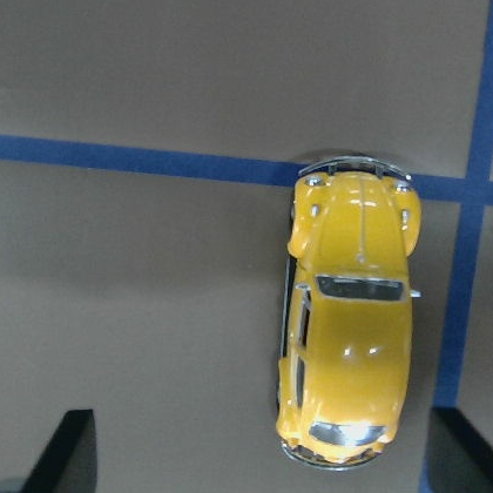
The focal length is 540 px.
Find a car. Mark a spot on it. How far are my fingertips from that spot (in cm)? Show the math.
Where the fingertips would meet: pixel (264, 420), depth ≈ 16.0 cm
Car: pixel (345, 339), depth ≈ 18.9 cm
Forward = object depth - fingertip depth = 18.9 - 16.0 = 2.9 cm
Right of the fingertips ≈ 3.0 cm
Down from the fingertips ≈ -1.8 cm
Total distance = sqrt(forward^2 + right^2 + down^2) = sqrt(2.9^2 + 3.0^2 + (-1.8)^2) = 4.5 cm
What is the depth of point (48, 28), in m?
0.22
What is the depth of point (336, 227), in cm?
19.8
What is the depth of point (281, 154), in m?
0.22
